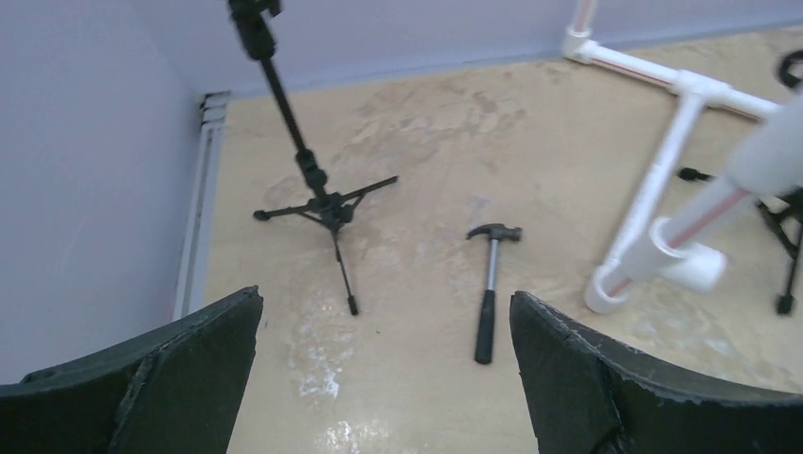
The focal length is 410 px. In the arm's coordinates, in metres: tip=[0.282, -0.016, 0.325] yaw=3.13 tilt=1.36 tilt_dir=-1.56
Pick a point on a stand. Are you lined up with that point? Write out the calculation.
Stand: at (327, 205)
Going straight down, the gripper lands at: (421, 402)
Offset right in the picture: about -0.098 m
Offset up in the picture: about 0.193 m
Picture right, in the arm's axes = (cos(yaw), sin(yaw)) = (cos(3.13), sin(3.13)) = (-1.000, 0.012)
Picture up, in the arm's axes = (-sin(yaw), cos(yaw)) = (-0.012, -1.000)
Move = offset right * picture right + offset up * picture up = -0.098 * (-1.000, 0.012) + 0.193 * (-0.012, -1.000) = (0.096, -0.194) m
New position = tip + move = (0.282, -0.016) + (0.096, -0.194) = (0.378, -0.210) m
Distance to move = sqrt(0.096^2 + (-0.194)^2) = 0.216 m
Lined up (within 0.02 m)? 0.216 >= 0.02, so no
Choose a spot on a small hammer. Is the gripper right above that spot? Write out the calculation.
Small hammer: at (497, 232)
Going straight down, the gripper lands at: (421, 402)
Offset right in the picture: about 0.095 m
Offset up in the picture: about 0.188 m
Picture right, in the arm's axes = (cos(yaw), sin(yaw)) = (cos(3.13), sin(3.13)) = (-1.000, 0.012)
Picture up, in the arm's axes = (-sin(yaw), cos(yaw)) = (-0.012, -1.000)
Move = offset right * picture right + offset up * picture up = 0.095 * (-1.000, 0.012) + 0.188 * (-0.012, -1.000) = (-0.097, -0.187) m
New position = tip + move = (0.282, -0.016) + (-0.097, -0.187) = (0.185, -0.203) m
Distance to move = sqrt((-0.097)^2 + (-0.187)^2) = 0.211 m
Lined up (within 0.02 m)? 0.211 >= 0.02, so no
